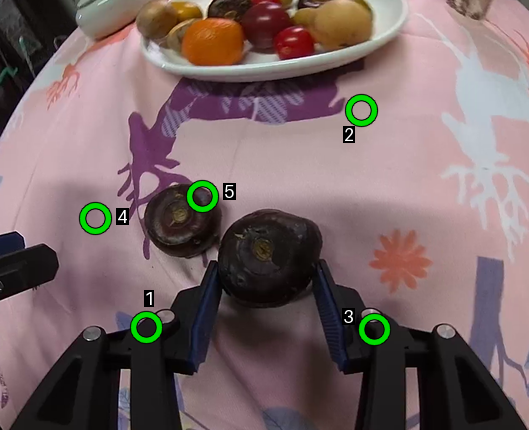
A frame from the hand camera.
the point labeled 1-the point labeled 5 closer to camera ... The point labeled 1
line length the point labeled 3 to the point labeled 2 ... 14 centimetres
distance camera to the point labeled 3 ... 7 centimetres
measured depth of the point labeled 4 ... 17 centimetres
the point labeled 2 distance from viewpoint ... 15 centimetres
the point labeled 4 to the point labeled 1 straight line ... 14 centimetres
